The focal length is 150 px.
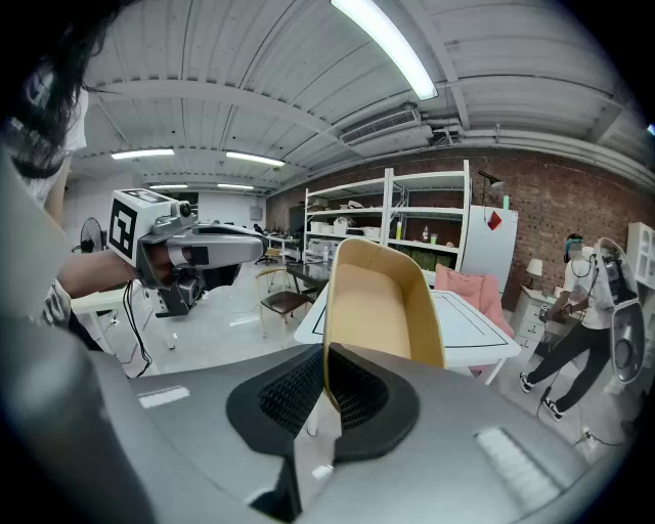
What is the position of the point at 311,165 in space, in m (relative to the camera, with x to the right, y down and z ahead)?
(-0.445, -2.865, 4.088)

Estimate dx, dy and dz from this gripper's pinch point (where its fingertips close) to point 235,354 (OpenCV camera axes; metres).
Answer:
(-0.888, 0.851, 1.161)

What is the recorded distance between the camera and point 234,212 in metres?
5.536

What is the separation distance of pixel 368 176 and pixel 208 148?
3.681 metres

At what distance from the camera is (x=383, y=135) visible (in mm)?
1940

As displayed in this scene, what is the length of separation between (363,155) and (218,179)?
4.930m

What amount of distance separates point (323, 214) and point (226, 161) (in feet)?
10.409

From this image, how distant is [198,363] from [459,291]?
8.423ft

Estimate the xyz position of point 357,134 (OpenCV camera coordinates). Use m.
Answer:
(0.505, -2.104, 2.084)

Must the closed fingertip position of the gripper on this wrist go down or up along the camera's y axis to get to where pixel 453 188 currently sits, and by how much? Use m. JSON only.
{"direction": "up", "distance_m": 1.155}

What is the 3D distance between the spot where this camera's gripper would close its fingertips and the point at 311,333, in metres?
0.412

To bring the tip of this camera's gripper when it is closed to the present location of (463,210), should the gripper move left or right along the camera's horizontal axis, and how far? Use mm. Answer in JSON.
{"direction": "right", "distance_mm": 1505}

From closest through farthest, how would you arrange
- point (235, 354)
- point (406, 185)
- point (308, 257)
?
point (235, 354), point (406, 185), point (308, 257)

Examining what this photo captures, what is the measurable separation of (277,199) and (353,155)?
3851 millimetres

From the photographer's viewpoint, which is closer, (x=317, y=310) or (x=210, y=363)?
(x=317, y=310)

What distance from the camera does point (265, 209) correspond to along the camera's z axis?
6.185 metres

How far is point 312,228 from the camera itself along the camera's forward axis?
341.6cm

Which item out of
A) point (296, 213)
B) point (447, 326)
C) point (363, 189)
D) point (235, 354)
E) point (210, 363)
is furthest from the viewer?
point (296, 213)

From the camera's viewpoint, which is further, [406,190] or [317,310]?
[406,190]

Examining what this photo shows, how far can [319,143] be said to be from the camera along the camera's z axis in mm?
2866

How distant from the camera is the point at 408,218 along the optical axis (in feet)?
8.038

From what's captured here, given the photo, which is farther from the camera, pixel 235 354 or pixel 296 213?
pixel 296 213

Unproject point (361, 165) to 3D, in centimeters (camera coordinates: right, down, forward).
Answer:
(76.5, -214.2, 302.3)

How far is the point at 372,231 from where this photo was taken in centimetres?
234.9

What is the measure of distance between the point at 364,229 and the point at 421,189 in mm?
1171

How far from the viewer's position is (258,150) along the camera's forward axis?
3052 mm

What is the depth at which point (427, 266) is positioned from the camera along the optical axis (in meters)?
1.967
